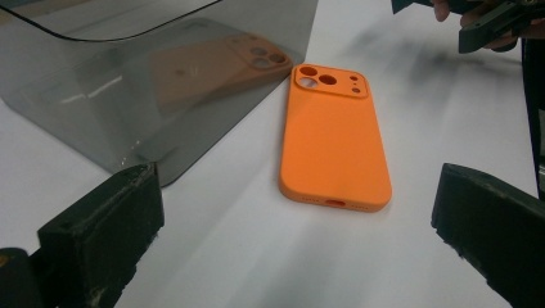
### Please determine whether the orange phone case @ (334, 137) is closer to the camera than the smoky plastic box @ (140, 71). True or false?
False.

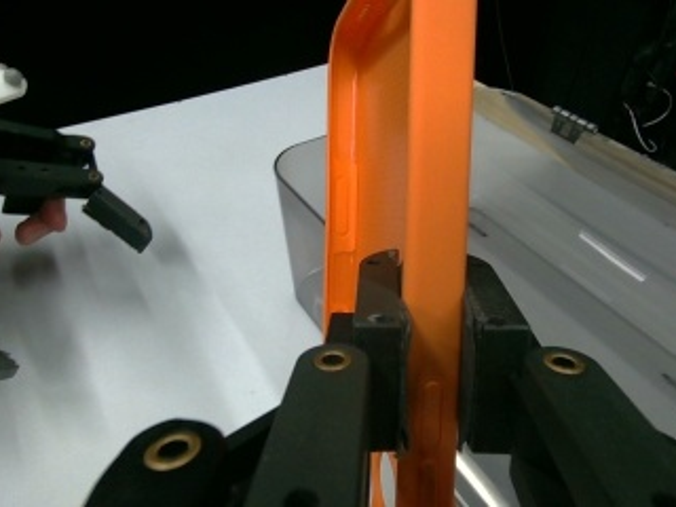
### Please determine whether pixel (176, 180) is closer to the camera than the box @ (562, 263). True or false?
False.

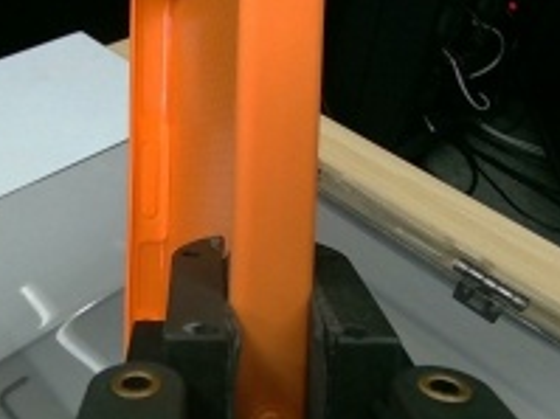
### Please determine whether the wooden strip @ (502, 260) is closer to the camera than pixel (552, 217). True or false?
True.

